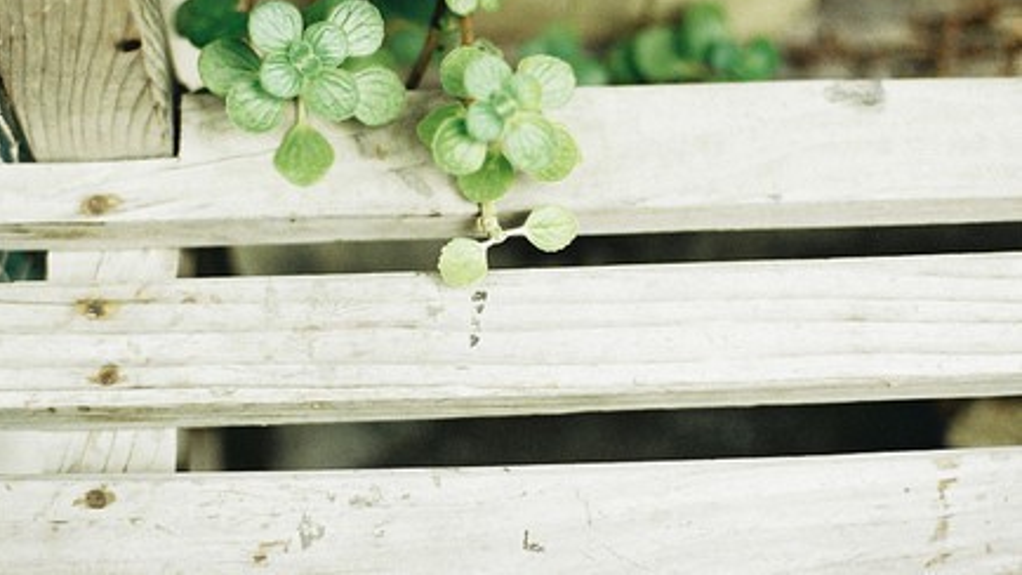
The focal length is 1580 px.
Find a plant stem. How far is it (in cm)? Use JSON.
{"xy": [432, 31], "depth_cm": 65.1}
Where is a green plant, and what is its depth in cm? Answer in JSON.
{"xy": [490, 116], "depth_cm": 56.3}
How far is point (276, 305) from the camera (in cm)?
59.8
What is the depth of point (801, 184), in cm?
60.4
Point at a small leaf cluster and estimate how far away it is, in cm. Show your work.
Location: (665, 53)
Endpoints: (521, 53), (780, 53)
Size in the image = 780 - 521 = 259 px
Physical size: about 13.4 cm
Distance from the camera = focal length * physical size / size in the image = 1580 * 13.4 / 259 = 81.7 cm
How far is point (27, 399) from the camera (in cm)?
58.6
